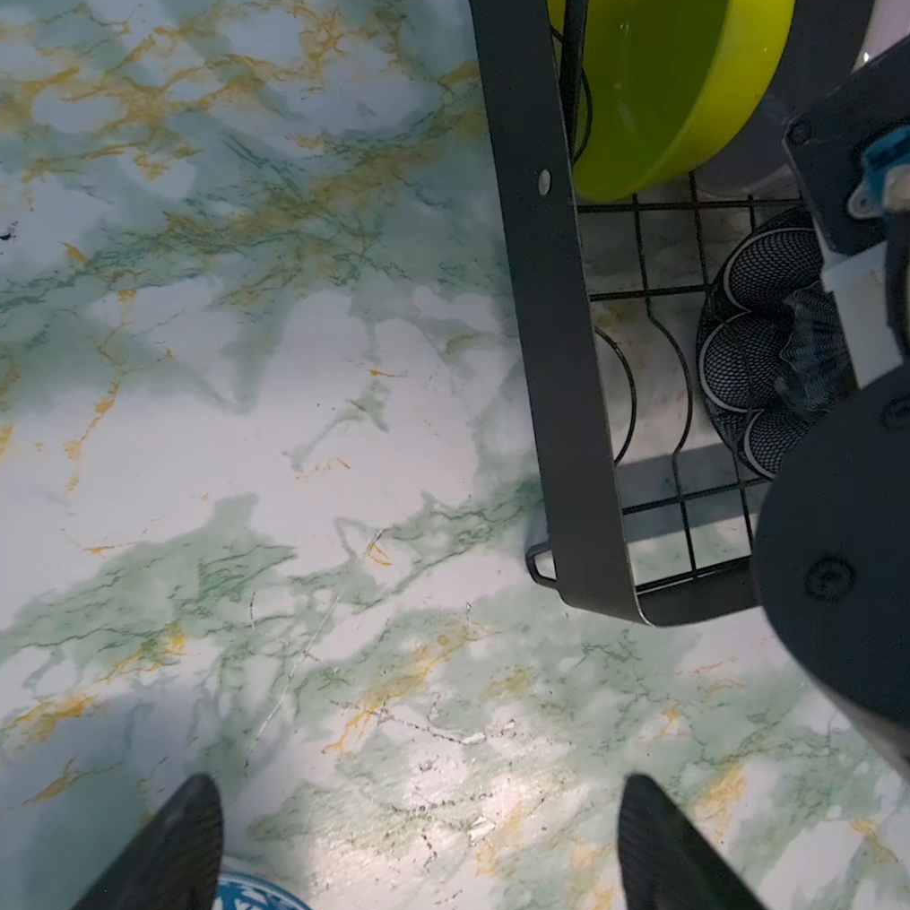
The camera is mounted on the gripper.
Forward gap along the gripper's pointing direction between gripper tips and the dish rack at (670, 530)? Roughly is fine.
Depth-wise, along the approach, the dish rack at (670, 530) lies in front of the fingers by 19 cm.
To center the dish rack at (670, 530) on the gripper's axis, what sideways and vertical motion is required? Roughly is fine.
The alignment correction needed for the dish rack at (670, 530) in the gripper frame is 13 cm to the right and 8 cm down.
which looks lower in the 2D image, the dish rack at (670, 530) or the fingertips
The fingertips are lower in the 2D image.
